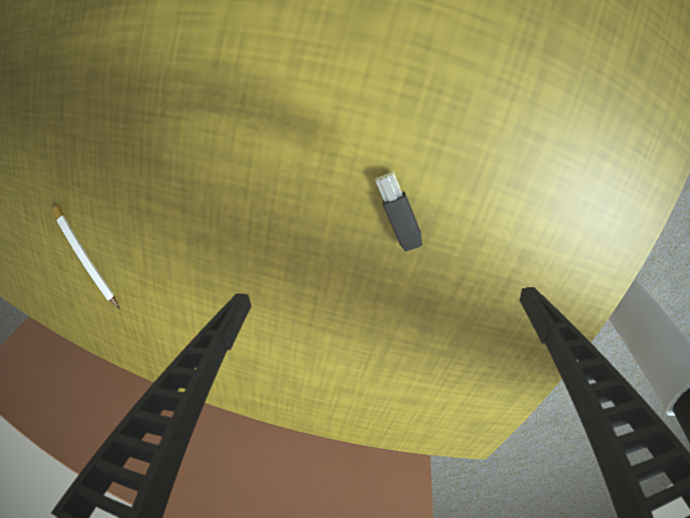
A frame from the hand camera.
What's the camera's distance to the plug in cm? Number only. 20.9
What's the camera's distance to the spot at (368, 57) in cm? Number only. 17.5
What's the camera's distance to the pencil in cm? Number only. 24.8
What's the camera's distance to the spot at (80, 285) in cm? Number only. 27.6
